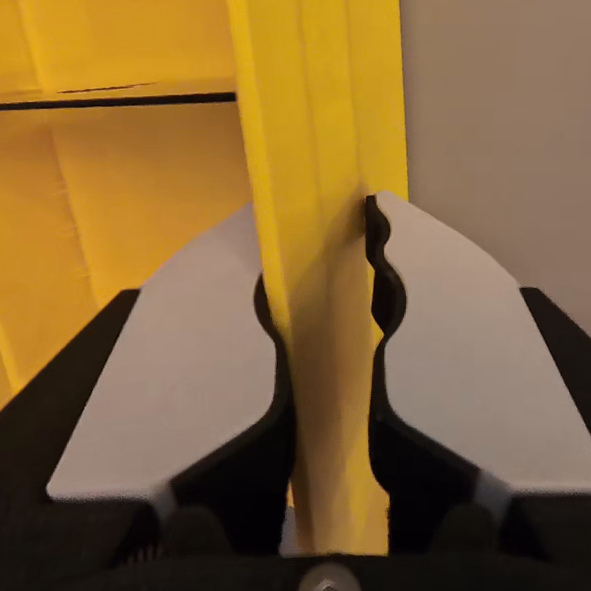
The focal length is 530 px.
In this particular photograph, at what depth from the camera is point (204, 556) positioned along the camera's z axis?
59 mm

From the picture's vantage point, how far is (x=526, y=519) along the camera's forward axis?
6.3cm

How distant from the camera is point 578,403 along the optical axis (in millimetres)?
74

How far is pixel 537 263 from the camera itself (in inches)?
6.61

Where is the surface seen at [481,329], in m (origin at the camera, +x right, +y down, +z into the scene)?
(0.031, 0.005, 0.085)

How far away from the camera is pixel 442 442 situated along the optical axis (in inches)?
2.78

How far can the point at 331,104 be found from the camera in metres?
0.11

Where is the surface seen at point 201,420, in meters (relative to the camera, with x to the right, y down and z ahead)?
(-0.012, 0.016, 0.076)

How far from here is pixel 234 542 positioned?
0.407ft

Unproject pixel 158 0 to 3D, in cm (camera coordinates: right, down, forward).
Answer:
(-5.1, -11.2, 19.3)

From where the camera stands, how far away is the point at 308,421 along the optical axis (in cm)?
12.2

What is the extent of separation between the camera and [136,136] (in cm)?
22.4
